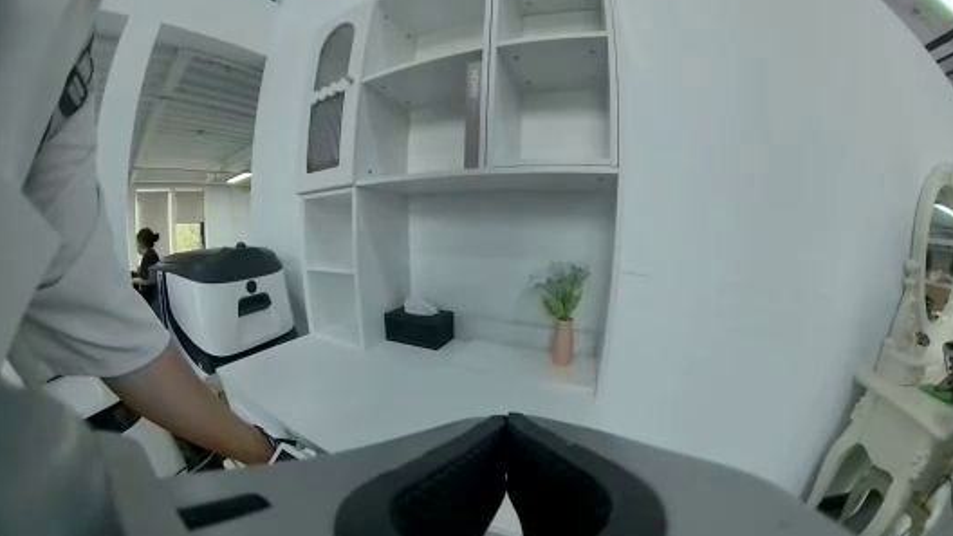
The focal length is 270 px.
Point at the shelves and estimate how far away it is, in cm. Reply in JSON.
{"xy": [475, 64], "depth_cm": 54.0}
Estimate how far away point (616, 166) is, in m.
0.50
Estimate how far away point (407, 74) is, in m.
0.62
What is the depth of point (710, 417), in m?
0.72
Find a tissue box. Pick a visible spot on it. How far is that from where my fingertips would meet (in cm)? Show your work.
Where the fingertips would meet: pixel (490, 413), depth ≈ 10.7 cm
Tissue box: pixel (421, 327), depth ≈ 82.9 cm
Ahead = object depth - fingertip depth = 82.9 - 10.7 = 72.2 cm
Right of the fingertips ≈ -26.4 cm
Down from the fingertips ≈ 7.9 cm
Distance = √(ahead² + right² + down²) = √(72.2² + (-26.4)² + 7.9²) = 77.3 cm
